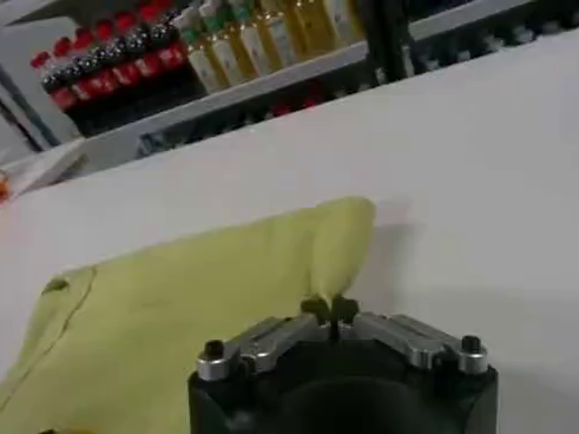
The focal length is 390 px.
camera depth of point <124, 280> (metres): 0.319
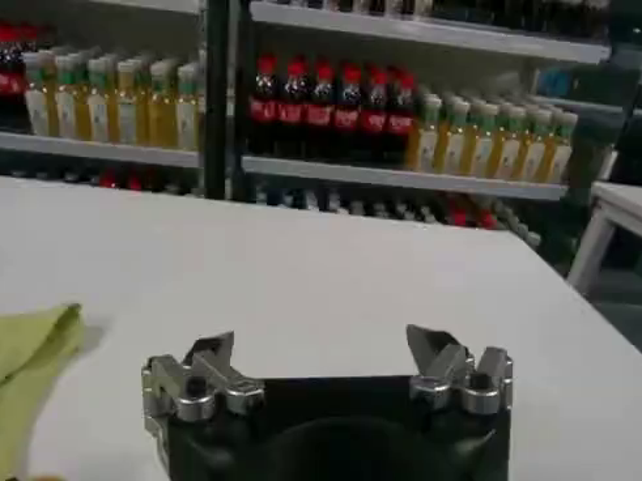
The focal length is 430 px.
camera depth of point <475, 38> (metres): 1.059
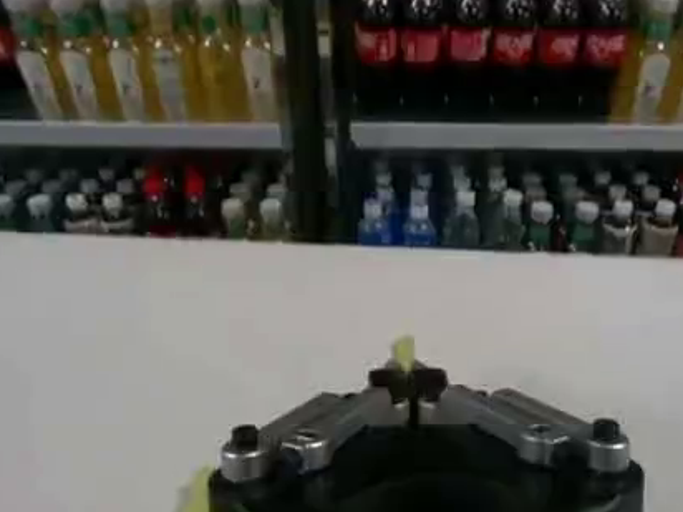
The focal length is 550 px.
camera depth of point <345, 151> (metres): 0.885
